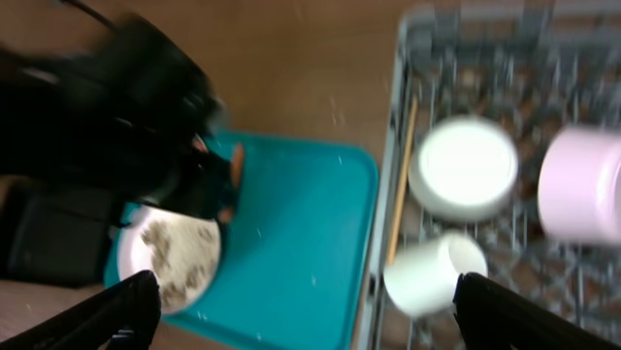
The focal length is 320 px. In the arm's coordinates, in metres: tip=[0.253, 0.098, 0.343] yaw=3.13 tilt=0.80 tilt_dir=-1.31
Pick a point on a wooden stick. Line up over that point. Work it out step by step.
Wooden stick: at (402, 186)
Where the gripper would land: (372, 285)
Error right in the picture: about 0.040 m
Error up in the picture: about 0.114 m
Picture right, in the arm's axes = (cos(yaw), sin(yaw)) = (cos(3.13), sin(3.13)) = (-1.000, 0.012)
Picture up, in the arm's axes = (-sin(yaw), cos(yaw)) = (-0.012, -1.000)
Move = error right * picture right + error up * picture up = 0.040 * (-1.000, 0.012) + 0.114 * (-0.012, -1.000) = (-0.041, -0.114) m
Target = tip + move = (0.253, 0.098) + (-0.041, -0.114) = (0.212, -0.016) m
Distance to move = sqrt((-0.041)^2 + (-0.114)^2) = 0.121 m
Lined up to begin with (within 0.02 m)? 0.121 >= 0.02, so no
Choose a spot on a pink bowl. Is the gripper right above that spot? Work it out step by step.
Pink bowl: at (578, 197)
Where the gripper would land: (372, 285)
Error right in the picture: about 0.189 m
Error up in the picture: about 0.074 m
Picture right, in the arm's axes = (cos(yaw), sin(yaw)) = (cos(3.13), sin(3.13)) = (-1.000, 0.012)
Picture up, in the arm's axes = (-sin(yaw), cos(yaw)) = (-0.012, -1.000)
Move = error right * picture right + error up * picture up = 0.189 * (-1.000, 0.012) + 0.074 * (-0.012, -1.000) = (-0.190, -0.072) m
Target = tip + move = (0.253, 0.098) + (-0.190, -0.072) = (0.063, 0.026) m
Distance to move = sqrt((-0.190)^2 + (-0.072)^2) = 0.203 m
Lined up (within 0.02 m)? 0.203 >= 0.02, so no
